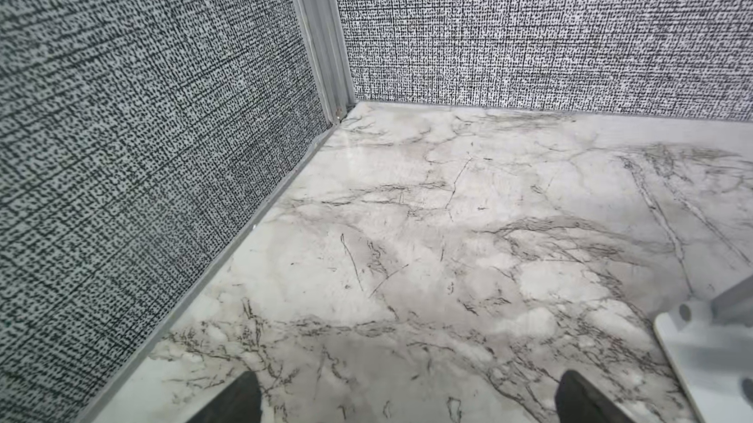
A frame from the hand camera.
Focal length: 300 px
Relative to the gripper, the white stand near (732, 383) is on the right.
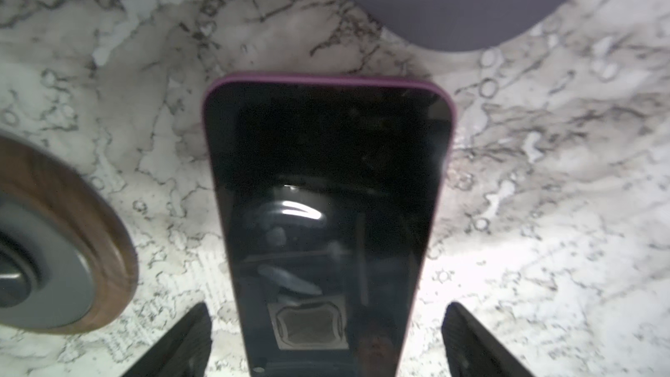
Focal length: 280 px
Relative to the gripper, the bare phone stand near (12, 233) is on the left.
